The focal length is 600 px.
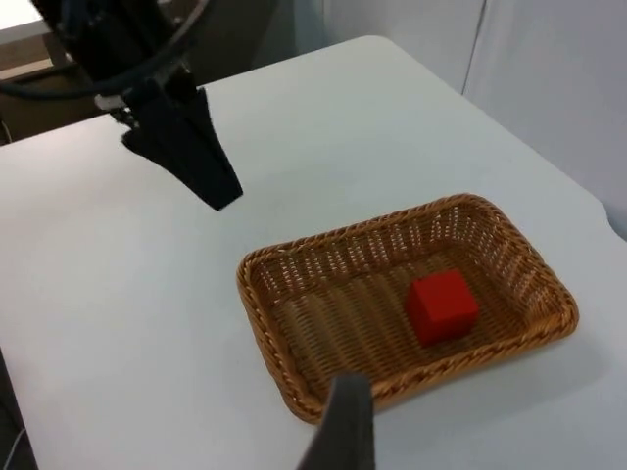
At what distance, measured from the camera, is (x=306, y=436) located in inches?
21.42

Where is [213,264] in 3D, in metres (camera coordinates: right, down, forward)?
(-0.112, 0.015, 0.672)

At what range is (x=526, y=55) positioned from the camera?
776mm

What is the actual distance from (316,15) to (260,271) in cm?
77.1

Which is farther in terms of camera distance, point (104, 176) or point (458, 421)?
point (104, 176)

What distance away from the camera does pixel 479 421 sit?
56.1 cm

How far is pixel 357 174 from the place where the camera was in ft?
2.569

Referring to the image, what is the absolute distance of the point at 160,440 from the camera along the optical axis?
1.760 ft

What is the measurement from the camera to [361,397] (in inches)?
4.00

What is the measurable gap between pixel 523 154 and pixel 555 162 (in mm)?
43

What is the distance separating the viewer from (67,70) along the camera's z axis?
7.261ft

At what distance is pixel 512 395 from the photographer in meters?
0.581

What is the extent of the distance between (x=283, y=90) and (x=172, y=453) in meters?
0.569

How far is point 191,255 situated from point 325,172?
0.215 metres

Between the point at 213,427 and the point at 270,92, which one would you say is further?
the point at 270,92

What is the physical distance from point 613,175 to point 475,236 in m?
0.209

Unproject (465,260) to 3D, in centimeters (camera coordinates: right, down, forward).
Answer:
(17.4, 1.0, 67.6)

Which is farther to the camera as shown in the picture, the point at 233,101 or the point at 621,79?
the point at 233,101

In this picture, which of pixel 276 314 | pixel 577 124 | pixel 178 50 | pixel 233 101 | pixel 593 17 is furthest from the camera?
pixel 233 101

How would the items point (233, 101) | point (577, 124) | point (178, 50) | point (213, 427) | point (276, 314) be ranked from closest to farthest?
1. point (178, 50)
2. point (213, 427)
3. point (276, 314)
4. point (577, 124)
5. point (233, 101)

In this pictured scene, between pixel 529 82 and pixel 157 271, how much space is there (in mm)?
534

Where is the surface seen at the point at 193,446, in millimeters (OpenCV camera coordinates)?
(-105, 174, 533)

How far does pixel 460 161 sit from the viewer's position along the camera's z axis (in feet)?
2.658
